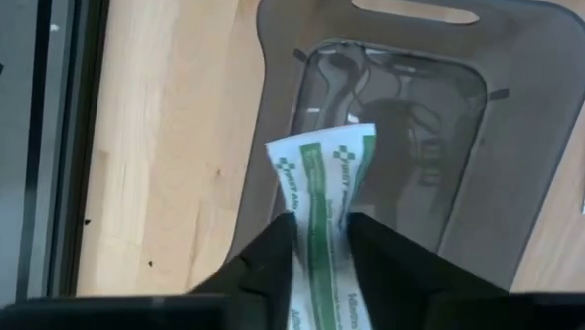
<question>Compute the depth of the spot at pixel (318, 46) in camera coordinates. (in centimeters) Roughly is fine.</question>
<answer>about 22 centimeters</answer>
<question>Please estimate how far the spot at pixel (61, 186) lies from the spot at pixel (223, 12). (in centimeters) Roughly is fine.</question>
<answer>about 20 centimeters</answer>
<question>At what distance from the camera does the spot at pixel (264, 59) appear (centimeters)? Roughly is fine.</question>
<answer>about 23 centimeters</answer>
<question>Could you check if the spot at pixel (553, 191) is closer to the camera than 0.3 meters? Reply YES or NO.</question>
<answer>YES</answer>
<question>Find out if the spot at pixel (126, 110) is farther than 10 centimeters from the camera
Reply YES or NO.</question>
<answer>YES</answer>
